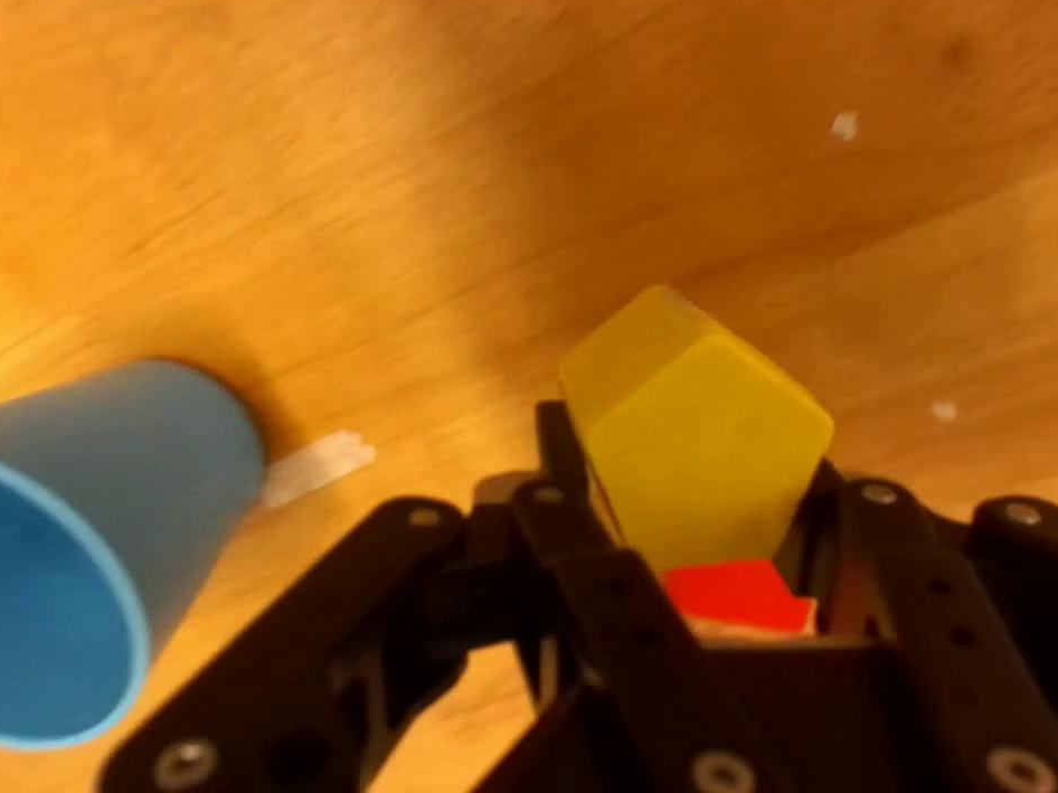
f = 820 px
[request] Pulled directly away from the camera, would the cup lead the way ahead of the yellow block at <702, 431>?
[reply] yes
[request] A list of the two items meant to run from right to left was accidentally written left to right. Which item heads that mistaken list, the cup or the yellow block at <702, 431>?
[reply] the cup
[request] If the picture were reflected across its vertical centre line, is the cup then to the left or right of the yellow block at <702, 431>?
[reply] right
